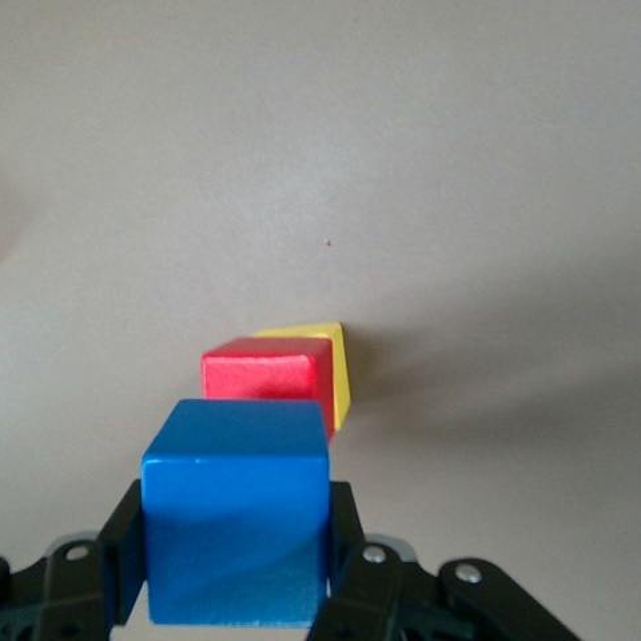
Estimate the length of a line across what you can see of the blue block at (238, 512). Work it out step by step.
Real size ≈ 4.7 cm
Edge pixels: (144, 511), (327, 514)
Apparent size = √((327 - 144)² + (514 - 511)²) = 183 px
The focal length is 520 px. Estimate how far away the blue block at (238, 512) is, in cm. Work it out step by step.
Depth = focal length × real size / apparent size = 520 × 4.7 / 183 = 13.4 cm
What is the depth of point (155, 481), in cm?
13.2
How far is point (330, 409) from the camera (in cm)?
23.2
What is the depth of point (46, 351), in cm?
35.3
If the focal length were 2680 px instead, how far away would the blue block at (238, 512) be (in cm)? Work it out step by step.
Depth = focal length × real size / apparent size = 2680 × 4.7 / 183 = 68.8 cm
